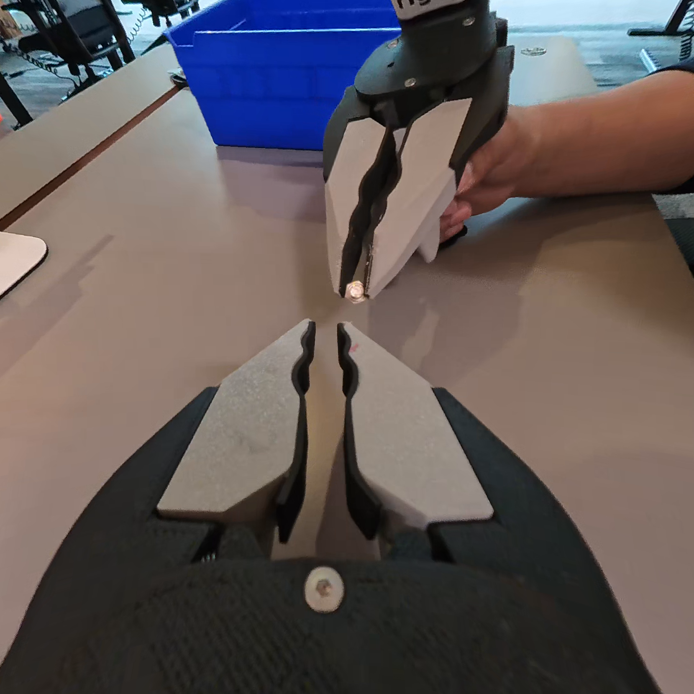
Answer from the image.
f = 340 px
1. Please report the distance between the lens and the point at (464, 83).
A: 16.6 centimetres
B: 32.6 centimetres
A
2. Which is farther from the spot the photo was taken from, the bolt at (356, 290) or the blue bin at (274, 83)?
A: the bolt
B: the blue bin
B
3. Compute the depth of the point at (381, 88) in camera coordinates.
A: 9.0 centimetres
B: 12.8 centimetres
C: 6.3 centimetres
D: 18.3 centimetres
D
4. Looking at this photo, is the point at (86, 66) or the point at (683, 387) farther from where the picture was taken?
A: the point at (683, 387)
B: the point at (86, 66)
B
